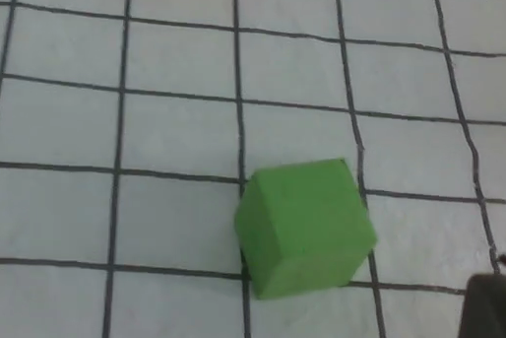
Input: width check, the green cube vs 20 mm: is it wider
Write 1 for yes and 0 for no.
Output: 1
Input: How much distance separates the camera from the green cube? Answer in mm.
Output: 290 mm
